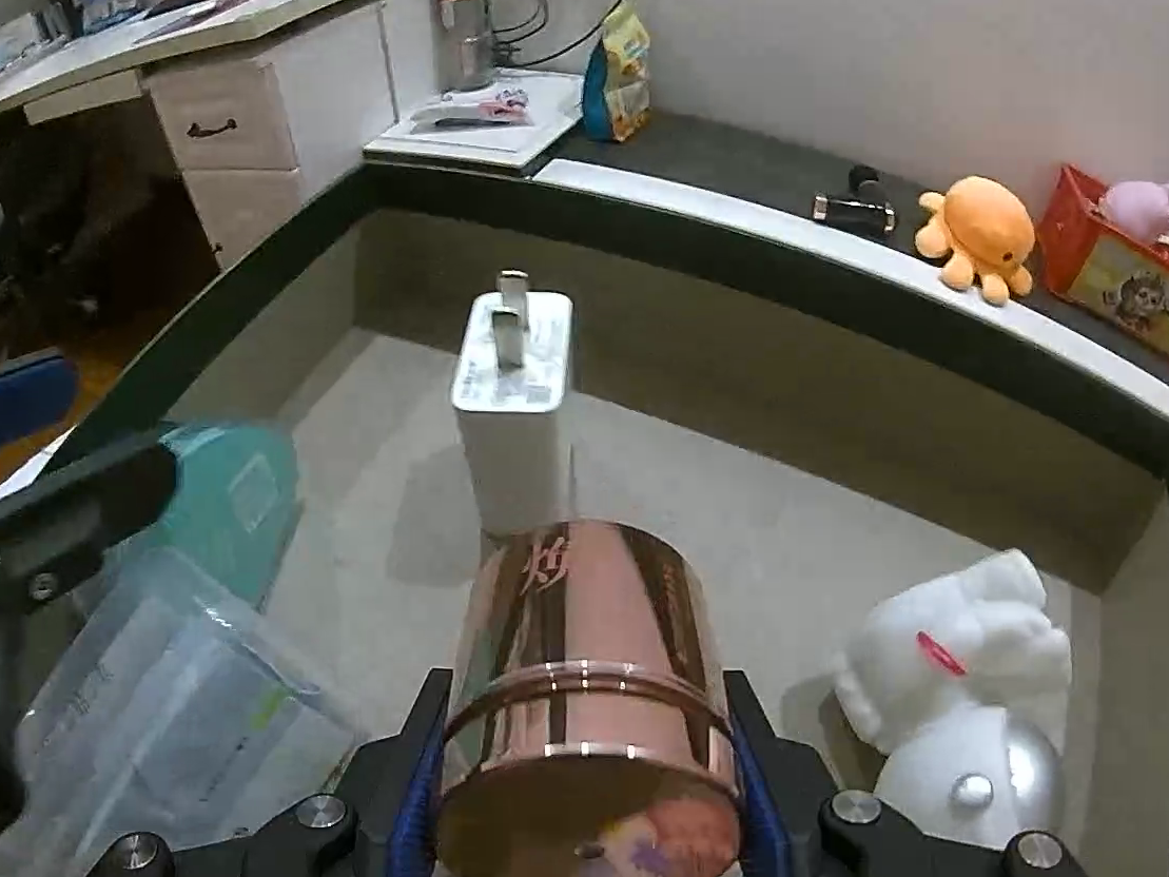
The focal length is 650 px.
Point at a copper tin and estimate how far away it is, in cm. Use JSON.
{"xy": [592, 790], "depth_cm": 7.3}
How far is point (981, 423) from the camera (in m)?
0.153
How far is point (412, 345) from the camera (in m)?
0.202
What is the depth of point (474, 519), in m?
0.167
